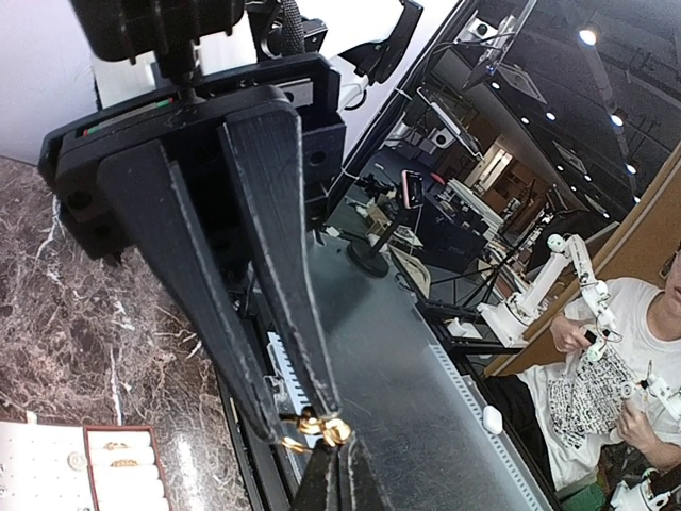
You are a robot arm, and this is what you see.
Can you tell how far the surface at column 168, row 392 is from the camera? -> 12.9 inches
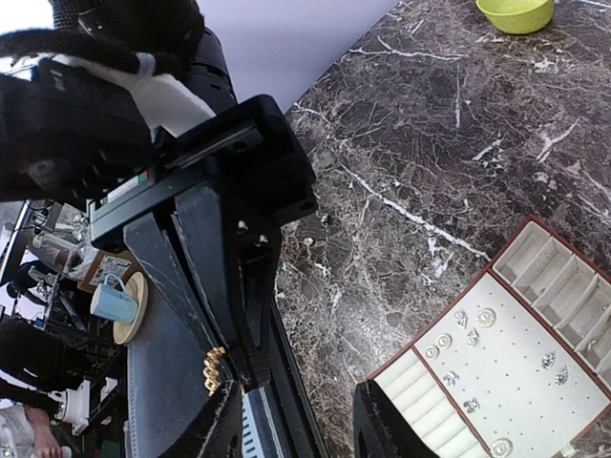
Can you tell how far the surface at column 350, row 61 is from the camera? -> 22.3 inches
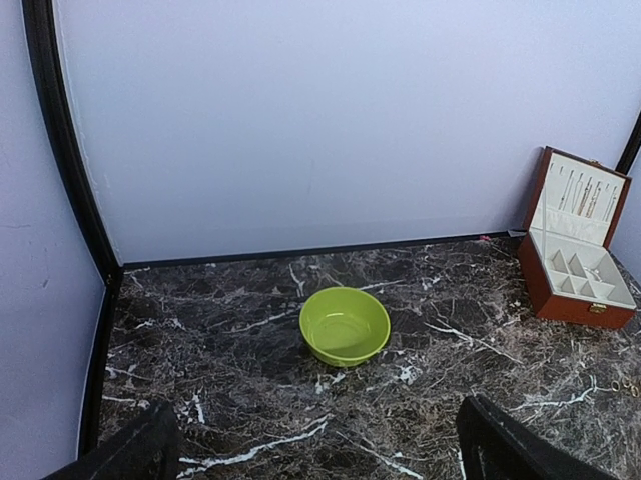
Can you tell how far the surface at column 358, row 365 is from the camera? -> 16.7 inches
